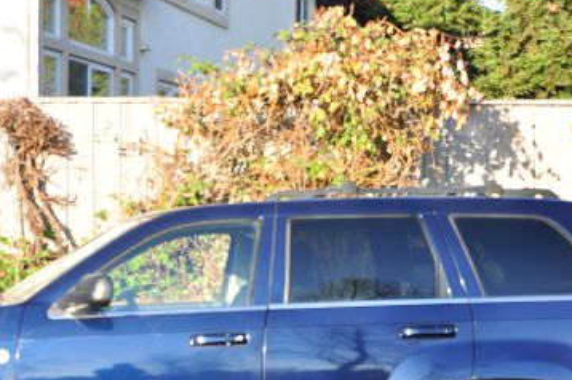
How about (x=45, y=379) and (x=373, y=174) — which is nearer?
(x=45, y=379)

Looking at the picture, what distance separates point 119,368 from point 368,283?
51.7 inches

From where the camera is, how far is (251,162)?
44.0 ft

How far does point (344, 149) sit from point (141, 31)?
766 centimetres

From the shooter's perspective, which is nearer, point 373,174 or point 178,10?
point 373,174

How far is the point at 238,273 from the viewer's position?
6.68 metres

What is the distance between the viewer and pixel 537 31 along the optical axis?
3407cm

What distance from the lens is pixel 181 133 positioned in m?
13.6

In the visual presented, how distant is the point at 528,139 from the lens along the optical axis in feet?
46.0

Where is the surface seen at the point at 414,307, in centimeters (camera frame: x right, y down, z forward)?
(63, 58, 659)

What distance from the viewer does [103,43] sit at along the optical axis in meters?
18.9

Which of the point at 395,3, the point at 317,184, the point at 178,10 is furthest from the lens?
the point at 395,3

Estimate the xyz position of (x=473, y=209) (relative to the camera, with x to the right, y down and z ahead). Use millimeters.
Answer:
(964, 104, 6922)

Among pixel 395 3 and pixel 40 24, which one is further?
pixel 395 3

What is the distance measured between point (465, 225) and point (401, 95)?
634 cm

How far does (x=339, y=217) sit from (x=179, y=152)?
6990mm

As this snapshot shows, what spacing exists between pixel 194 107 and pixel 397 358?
7445 millimetres

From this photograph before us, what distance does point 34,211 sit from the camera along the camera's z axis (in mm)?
13794

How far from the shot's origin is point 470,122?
13.9m

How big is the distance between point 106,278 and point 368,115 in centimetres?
700

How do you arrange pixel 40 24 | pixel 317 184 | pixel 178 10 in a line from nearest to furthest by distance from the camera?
pixel 317 184 < pixel 40 24 < pixel 178 10

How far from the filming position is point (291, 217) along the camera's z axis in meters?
6.80

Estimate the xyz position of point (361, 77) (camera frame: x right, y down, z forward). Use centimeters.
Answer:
(73, -109, 1303)
